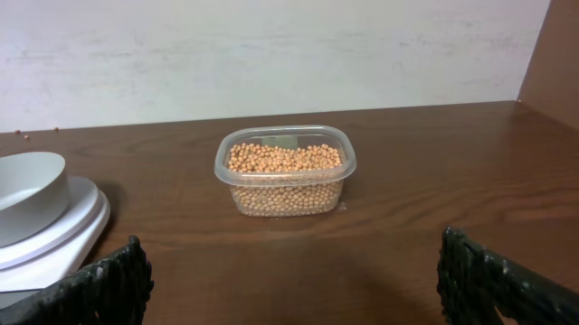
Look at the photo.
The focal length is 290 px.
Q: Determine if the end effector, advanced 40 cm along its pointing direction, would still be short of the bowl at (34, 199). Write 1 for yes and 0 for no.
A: 0
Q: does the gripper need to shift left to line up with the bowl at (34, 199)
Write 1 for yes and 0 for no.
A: 1
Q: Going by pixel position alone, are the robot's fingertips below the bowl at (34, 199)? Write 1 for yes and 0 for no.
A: 1
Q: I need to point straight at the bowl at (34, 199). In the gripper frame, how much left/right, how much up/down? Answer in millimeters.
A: 233 left, 72 down
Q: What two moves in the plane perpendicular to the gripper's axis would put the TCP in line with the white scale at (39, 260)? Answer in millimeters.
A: 238 left, 132 down
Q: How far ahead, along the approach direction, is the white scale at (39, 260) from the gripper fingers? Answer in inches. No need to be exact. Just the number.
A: 6
